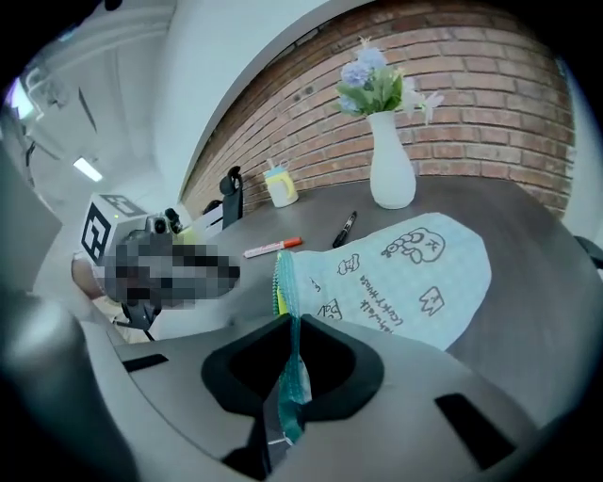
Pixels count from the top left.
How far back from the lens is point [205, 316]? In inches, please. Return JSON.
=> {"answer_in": 8.3}
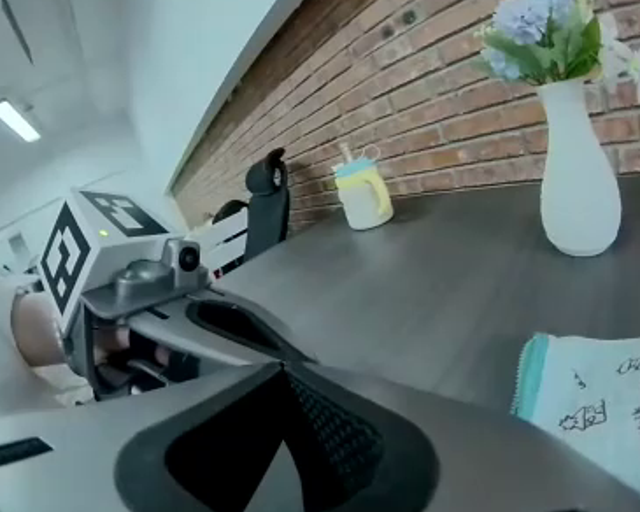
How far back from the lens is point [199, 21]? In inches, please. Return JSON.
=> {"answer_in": 32.6}
